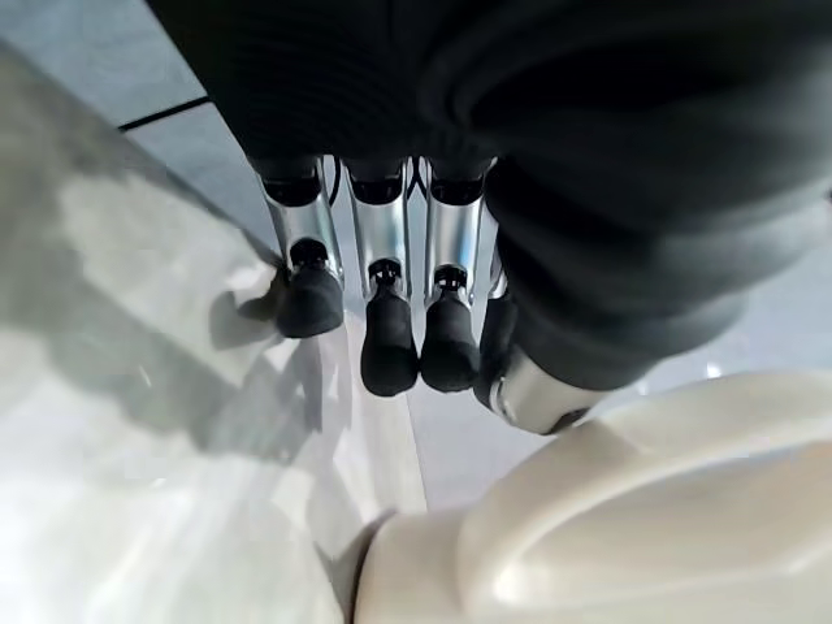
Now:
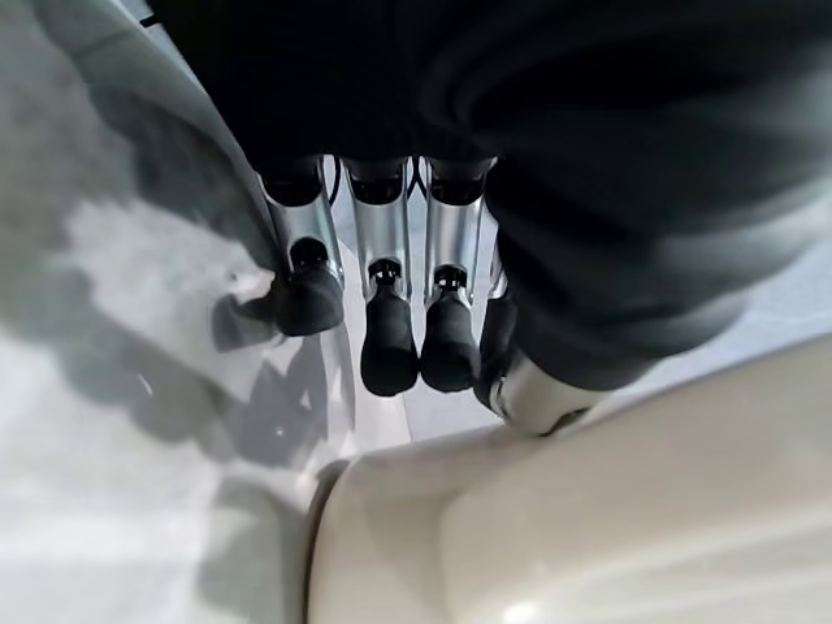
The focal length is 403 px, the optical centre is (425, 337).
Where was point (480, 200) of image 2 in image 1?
on the gripper
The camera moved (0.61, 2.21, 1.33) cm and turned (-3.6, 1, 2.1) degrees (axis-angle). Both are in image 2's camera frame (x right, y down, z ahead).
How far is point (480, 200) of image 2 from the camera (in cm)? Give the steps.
Match in image 1: it moves with the camera, so can't triangulate
Estimated depth: about 12.5 cm
